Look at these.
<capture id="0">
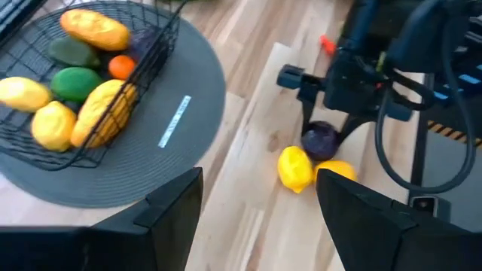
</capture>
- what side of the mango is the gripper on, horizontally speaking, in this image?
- Right.
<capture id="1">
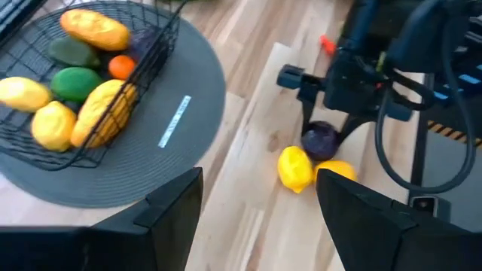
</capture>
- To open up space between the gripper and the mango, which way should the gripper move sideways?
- Right.
